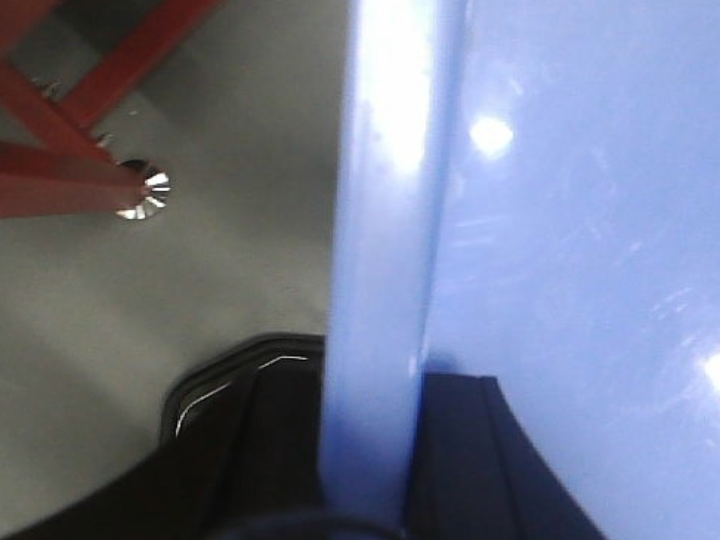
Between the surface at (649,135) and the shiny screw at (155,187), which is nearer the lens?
The surface at (649,135)
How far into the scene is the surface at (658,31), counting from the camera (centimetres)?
14.7 centimetres
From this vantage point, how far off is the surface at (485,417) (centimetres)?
10.4 centimetres
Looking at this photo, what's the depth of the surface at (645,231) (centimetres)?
15.2 centimetres
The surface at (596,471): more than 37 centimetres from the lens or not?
No
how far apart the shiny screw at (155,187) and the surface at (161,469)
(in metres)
1.023 metres
